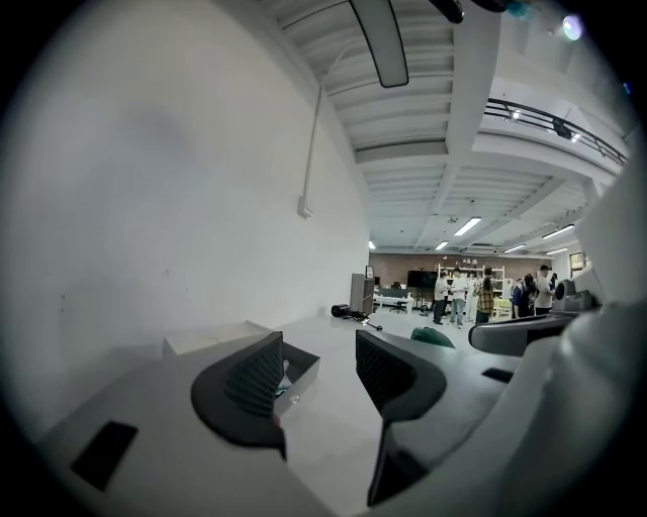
Q1. Estimate the distance between the camera and the spot at (460, 202). Give it in feet.
A1. 7.8

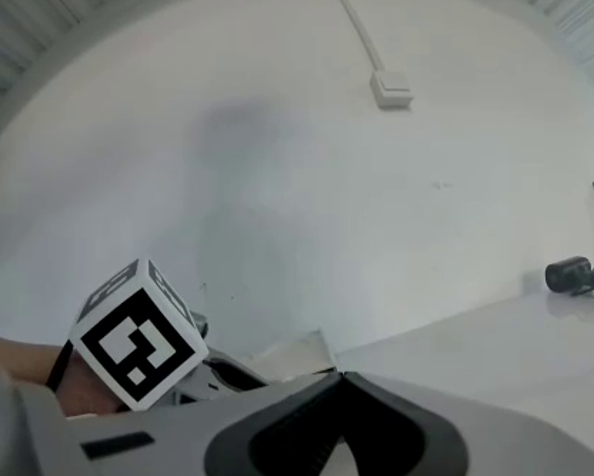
Q2. Estimate the distance between the camera and the spot at (414, 126). Give it in feet.
A2. 1.5

